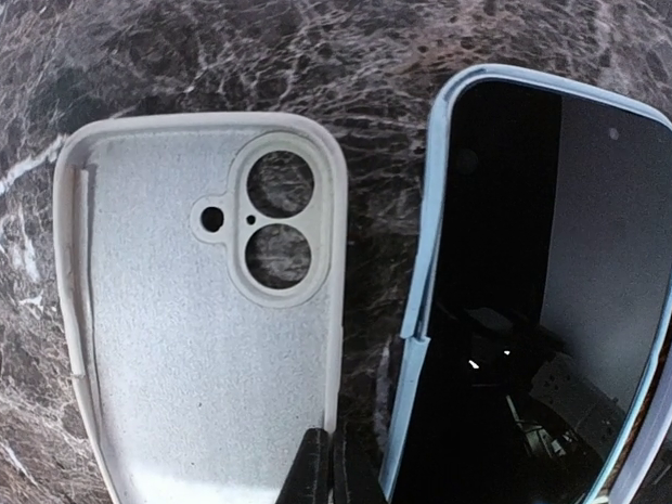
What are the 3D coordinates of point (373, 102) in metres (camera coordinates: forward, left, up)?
(0.085, -0.009, 0.036)

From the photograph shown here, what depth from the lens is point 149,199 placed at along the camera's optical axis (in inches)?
3.54

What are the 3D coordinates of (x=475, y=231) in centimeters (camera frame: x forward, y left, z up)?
(8.2, -3.2, 0.5)

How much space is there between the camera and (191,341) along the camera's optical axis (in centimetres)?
9.4

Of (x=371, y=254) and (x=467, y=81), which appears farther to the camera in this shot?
(x=371, y=254)

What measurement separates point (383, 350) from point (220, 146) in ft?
0.218

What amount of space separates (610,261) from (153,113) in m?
0.130

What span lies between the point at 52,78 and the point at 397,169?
0.385 ft

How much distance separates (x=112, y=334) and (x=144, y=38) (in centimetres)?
8.9

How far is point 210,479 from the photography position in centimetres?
10.2

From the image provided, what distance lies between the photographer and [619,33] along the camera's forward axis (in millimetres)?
74

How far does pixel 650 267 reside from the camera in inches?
3.09

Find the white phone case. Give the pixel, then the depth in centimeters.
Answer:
(188, 351), 9.5 centimeters

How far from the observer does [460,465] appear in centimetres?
9.3

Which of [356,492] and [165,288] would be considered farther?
[165,288]

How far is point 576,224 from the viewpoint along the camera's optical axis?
7.9 cm

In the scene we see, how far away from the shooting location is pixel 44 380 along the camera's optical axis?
10.9 cm
